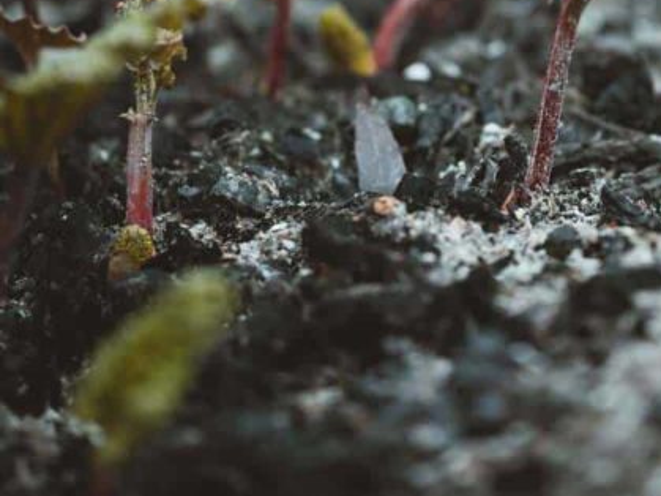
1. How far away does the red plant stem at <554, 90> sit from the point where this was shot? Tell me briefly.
Roughly 39.3 centimeters from the viewpoint.
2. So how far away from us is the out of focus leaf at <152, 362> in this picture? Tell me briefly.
31.8 centimeters, roughly.
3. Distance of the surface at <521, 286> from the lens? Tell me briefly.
37.8 centimeters, roughly.
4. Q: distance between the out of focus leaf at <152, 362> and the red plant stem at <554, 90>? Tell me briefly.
Around 10.3 centimeters.
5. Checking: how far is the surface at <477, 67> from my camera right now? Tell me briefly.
Around 44.8 centimeters.
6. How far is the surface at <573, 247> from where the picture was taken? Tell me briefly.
Maybe 38.7 centimeters.
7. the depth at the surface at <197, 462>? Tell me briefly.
35.3 centimeters, roughly.
